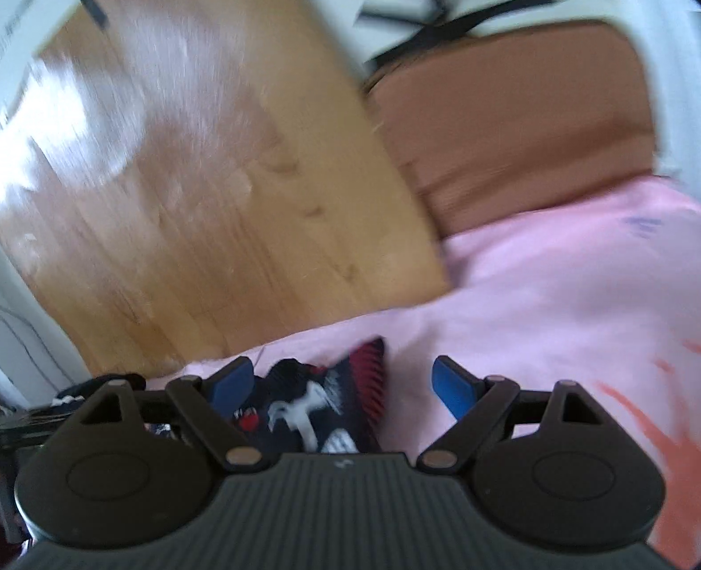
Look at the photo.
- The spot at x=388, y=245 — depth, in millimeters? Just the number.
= 332
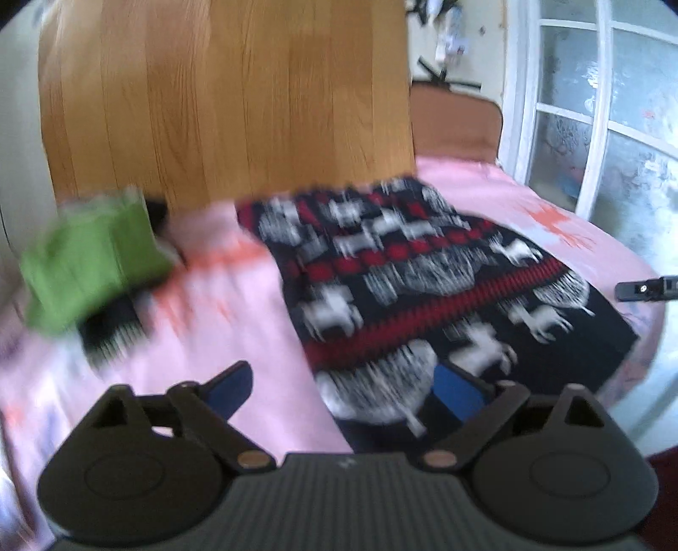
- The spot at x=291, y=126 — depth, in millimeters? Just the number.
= 532
